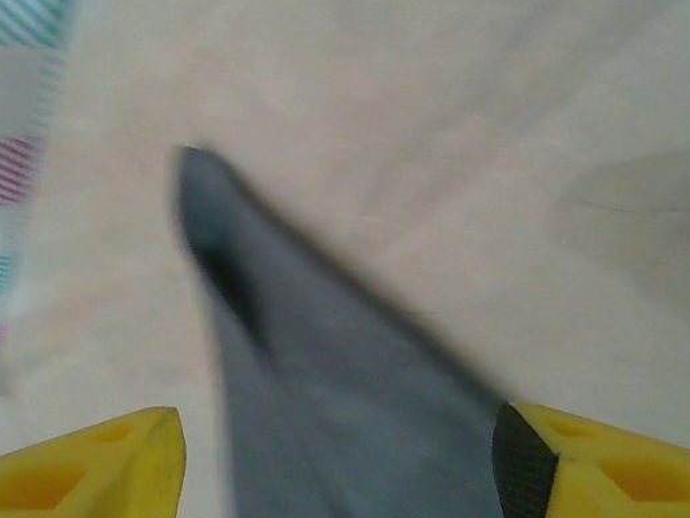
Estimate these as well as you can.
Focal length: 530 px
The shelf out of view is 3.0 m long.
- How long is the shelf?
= The shelf is 3.0 m long.
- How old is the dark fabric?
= The photo can't show how old the fabric is.
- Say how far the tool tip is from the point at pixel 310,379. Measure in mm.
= 110
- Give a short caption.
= Gripper above grey cloth
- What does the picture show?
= A blurry piece of grey cloth lies on a pale surface between two yellow gripper fingers, with a striped pattern at the left edge.
